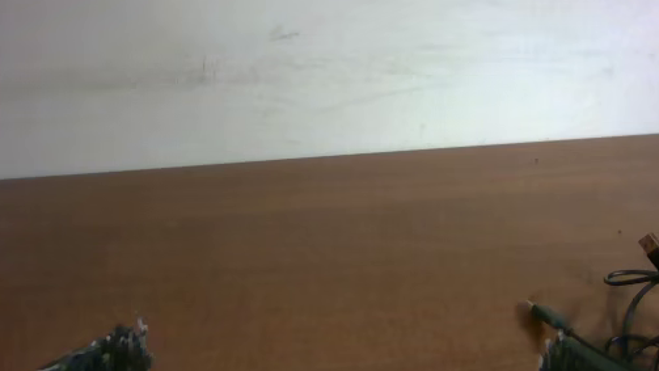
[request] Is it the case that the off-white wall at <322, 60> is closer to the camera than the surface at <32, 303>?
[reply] No.
